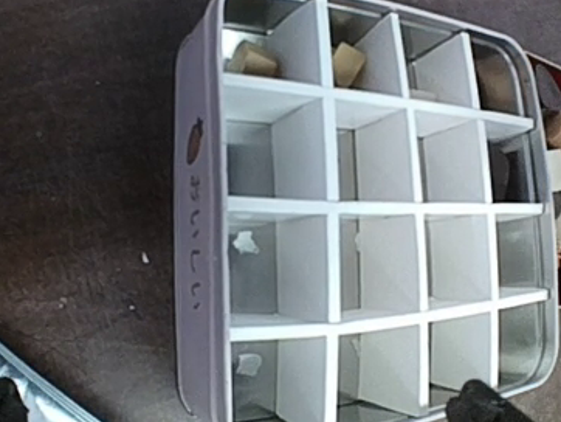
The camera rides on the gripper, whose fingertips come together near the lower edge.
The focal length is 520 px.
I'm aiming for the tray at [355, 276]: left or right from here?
Right.
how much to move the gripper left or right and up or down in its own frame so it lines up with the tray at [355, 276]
2.2 in to the right and 2.8 in down.
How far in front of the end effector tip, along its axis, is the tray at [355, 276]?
5.2 in.
